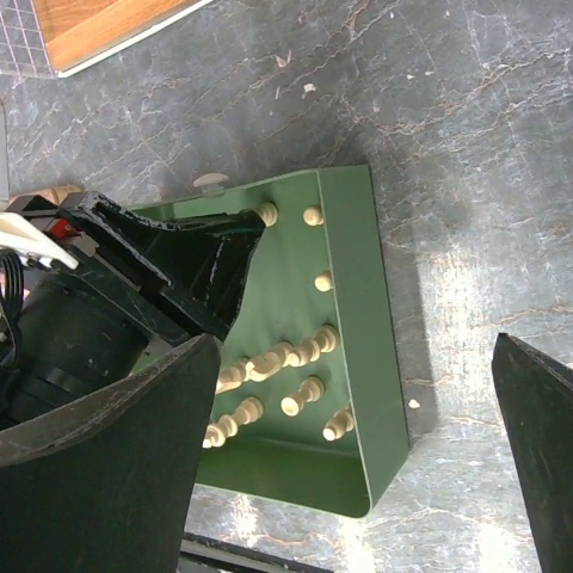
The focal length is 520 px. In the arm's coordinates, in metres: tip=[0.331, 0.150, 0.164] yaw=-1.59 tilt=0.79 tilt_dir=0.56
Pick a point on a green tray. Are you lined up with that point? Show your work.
Green tray: pixel (276, 462)
Going straight down, the gripper lands at: (491, 258)
Error right in the image ≈ -0.141 m
Error up in the image ≈ -0.158 m
Image right, in the arm's axes = (cos(yaw), sin(yaw)) = (cos(-1.59), sin(-1.59)) = (-0.019, -1.000)
Image up, in the arm's axes = (-sin(yaw), cos(yaw)) = (1.000, -0.019)
Move = error right * image right + error up * image up = -0.141 * (-0.019, -1.000) + (-0.158) * (1.000, -0.019) = (-0.155, 0.144) m
Goal = tip + move = (0.331, 0.150) + (-0.155, 0.144) = (0.176, 0.294) m
Length of the move = sqrt((-0.155)^2 + 0.144^2) = 0.212 m
Lined up (within 0.02 m)? 0.212 >= 0.02, so no
